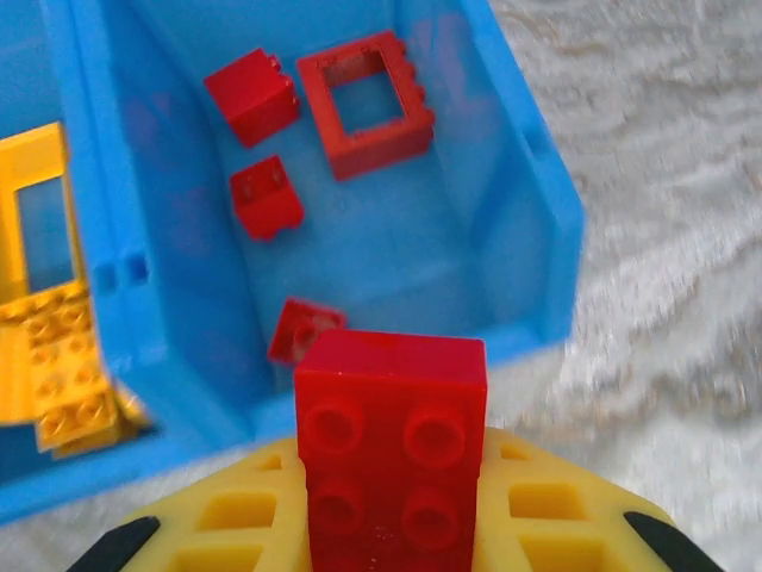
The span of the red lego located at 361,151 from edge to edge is 6.0 cm.
